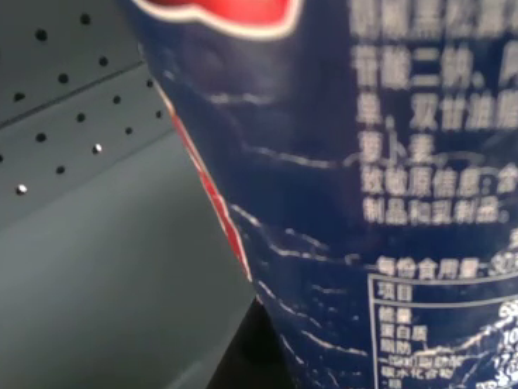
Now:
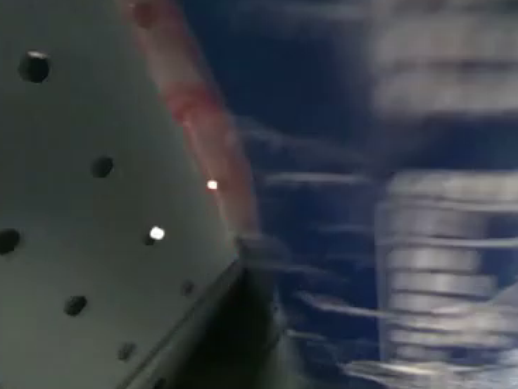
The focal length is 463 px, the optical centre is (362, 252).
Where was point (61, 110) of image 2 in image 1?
out of view
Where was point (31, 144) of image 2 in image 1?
out of view
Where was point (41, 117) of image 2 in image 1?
out of view
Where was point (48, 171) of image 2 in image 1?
out of view
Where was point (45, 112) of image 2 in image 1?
out of view
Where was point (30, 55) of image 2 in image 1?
out of view
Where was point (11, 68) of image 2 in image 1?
out of view
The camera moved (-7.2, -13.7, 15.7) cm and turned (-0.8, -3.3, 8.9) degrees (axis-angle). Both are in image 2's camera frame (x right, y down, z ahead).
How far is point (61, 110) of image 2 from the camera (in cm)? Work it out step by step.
Match in image 1: out of view, so can't triangulate
Estimated depth ≈ 9.2 cm
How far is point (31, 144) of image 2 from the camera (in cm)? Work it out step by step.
Match in image 1: out of view, so can't triangulate
Estimated depth ≈ 8.9 cm
